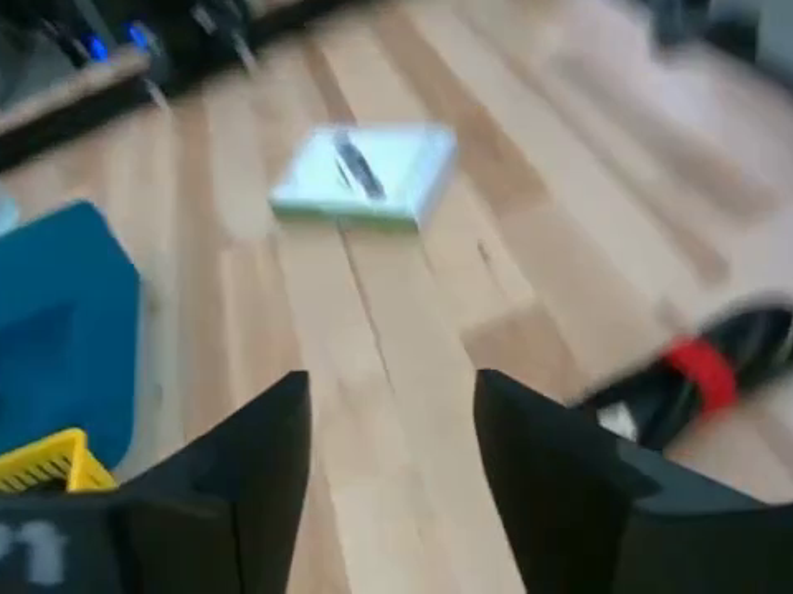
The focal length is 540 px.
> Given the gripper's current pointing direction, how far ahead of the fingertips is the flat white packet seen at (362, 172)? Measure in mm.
The flat white packet seen at (362, 172) is 289mm ahead.
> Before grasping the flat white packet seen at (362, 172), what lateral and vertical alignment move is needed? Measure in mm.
Jog 2mm to the left and 13mm up.
